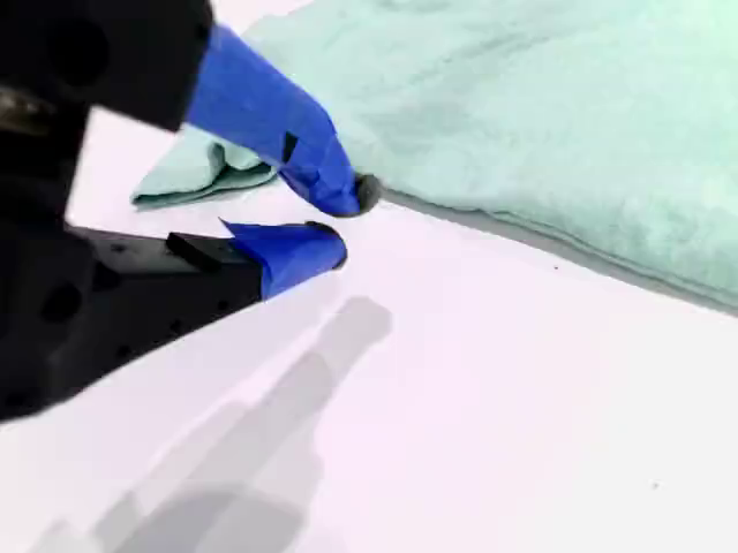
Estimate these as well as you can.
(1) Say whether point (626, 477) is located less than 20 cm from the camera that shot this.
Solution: Yes.
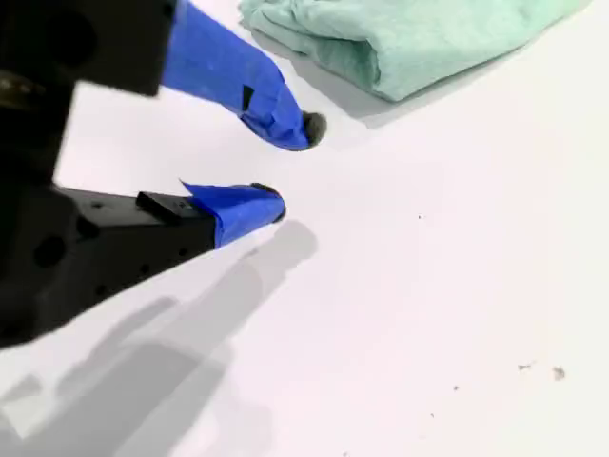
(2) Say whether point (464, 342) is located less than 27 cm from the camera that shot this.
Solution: Yes.
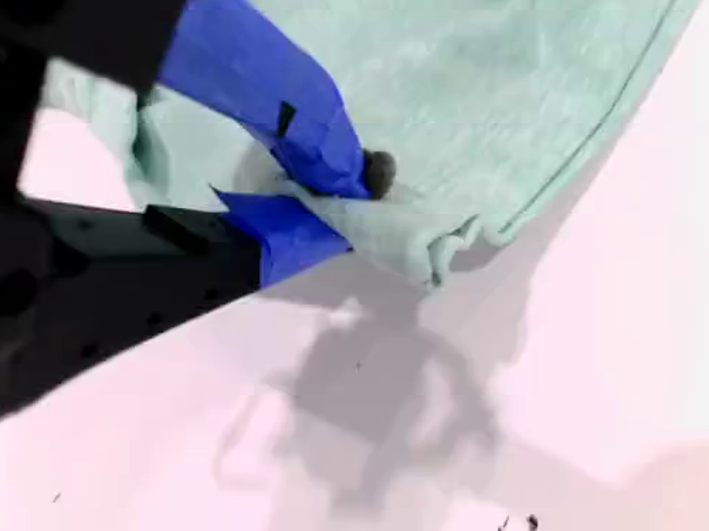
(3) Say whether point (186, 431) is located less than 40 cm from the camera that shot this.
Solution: Yes.
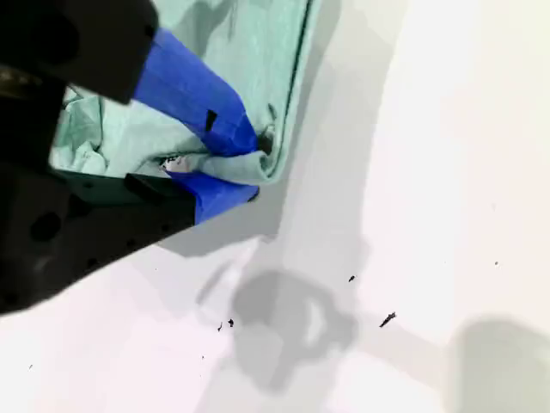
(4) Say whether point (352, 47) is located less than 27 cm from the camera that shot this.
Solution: Yes.
